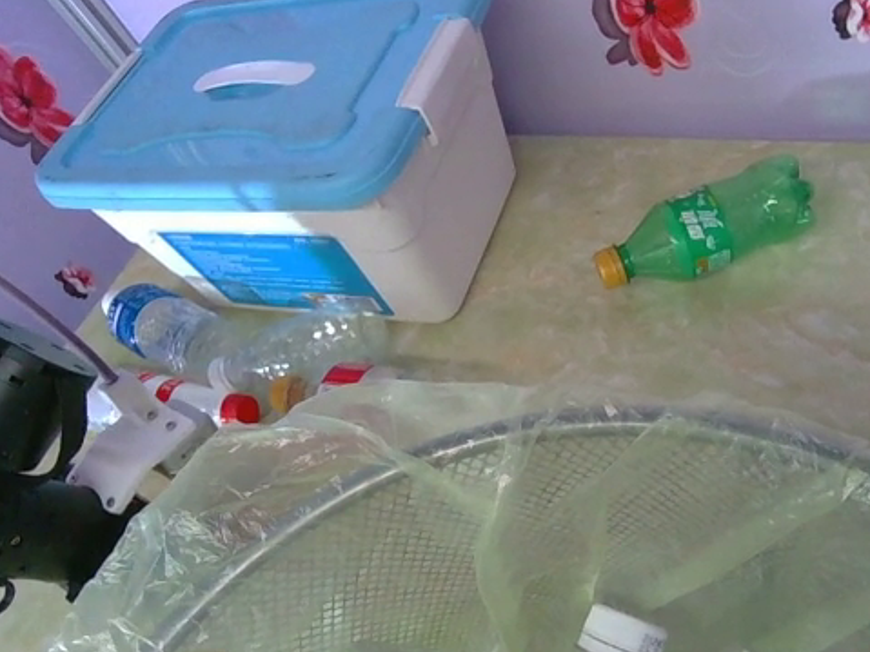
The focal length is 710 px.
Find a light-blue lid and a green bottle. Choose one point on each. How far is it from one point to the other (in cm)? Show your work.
Light-blue lid: at (173, 142), depth ≈ 51.5 cm
Green bottle: at (701, 229), depth ≈ 49.7 cm
Offset across the image ≈ 38.9 cm
Depth offset = 51.5 - 49.7 = 1.8 cm
Total distance = sqrt(offset across the image^2 + depth offset^2) = sqrt(38.9^2 + 1.8^2) = 38.9 cm
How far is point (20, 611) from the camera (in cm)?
55.9
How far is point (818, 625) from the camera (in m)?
0.211
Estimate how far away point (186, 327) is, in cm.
59.3
